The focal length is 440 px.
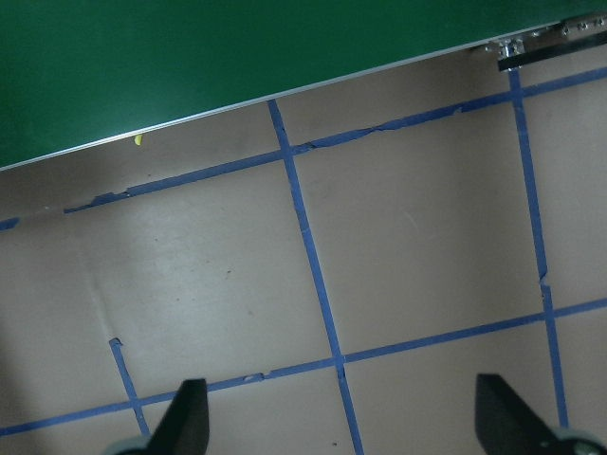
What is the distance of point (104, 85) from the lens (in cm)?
37.8

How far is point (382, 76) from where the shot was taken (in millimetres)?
442

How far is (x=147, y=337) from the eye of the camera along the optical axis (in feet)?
1.65

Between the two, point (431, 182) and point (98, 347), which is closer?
point (431, 182)

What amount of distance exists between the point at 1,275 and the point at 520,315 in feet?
1.91

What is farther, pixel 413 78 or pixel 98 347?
pixel 98 347

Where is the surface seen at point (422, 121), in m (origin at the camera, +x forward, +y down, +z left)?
(0.449, -0.108, -0.118)

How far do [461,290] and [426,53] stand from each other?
0.26 metres

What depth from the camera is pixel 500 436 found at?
0.13 metres

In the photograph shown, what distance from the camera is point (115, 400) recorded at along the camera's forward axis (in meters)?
0.52

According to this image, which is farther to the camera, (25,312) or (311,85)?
(25,312)

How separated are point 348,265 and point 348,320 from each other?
6.4 centimetres

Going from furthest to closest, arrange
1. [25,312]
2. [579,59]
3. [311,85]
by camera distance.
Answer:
[25,312] → [579,59] → [311,85]

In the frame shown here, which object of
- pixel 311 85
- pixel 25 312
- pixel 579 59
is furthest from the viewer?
pixel 25 312

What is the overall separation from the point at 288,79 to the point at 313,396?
1.159 feet

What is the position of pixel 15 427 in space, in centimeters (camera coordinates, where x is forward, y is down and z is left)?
(52.9, 24.5, 35.4)

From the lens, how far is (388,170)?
45.9cm

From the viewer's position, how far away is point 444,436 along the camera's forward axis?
51.8 cm

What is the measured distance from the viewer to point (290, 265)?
482mm

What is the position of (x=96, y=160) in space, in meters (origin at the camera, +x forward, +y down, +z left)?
(0.464, -0.070, 0.223)

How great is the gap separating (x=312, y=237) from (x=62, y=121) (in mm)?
260

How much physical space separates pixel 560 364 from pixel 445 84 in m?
0.34

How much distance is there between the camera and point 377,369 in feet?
1.65
